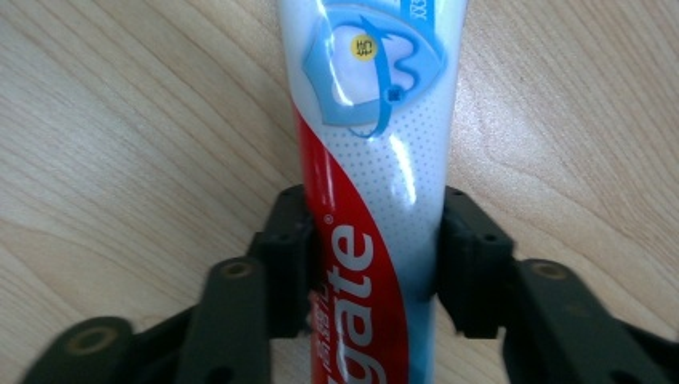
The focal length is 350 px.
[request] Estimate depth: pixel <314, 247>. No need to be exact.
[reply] approximately 76 mm
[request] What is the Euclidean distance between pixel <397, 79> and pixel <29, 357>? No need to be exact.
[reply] approximately 156 mm
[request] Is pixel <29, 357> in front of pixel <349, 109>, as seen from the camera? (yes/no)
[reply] no
